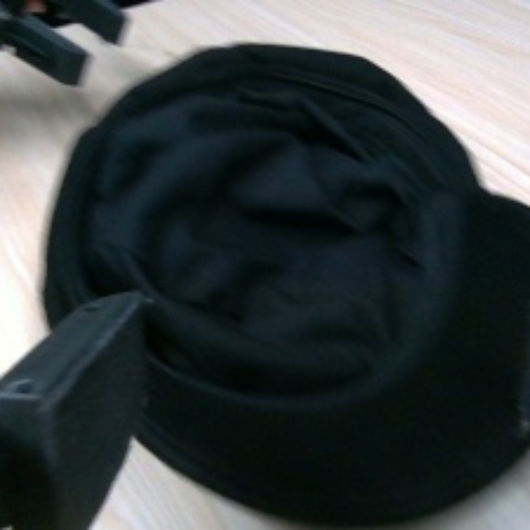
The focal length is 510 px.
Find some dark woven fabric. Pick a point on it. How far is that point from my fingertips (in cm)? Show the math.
Where the fingertips would meet: at (322, 312), depth ≈ 11.2 cm
Dark woven fabric: at (274, 201), depth ≈ 24.0 cm
Forward = object depth - fingertip depth = 24.0 - 11.2 = 12.8 cm
Right of the fingertips ≈ -1.2 cm
Down from the fingertips ≈ -4.4 cm
Distance = √(forward² + right² + down²) = √(12.8² + (-1.2)² + (-4.4)²) = 13.6 cm
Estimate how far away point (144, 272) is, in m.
0.21
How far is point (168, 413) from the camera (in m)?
0.19
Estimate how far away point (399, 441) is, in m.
0.18
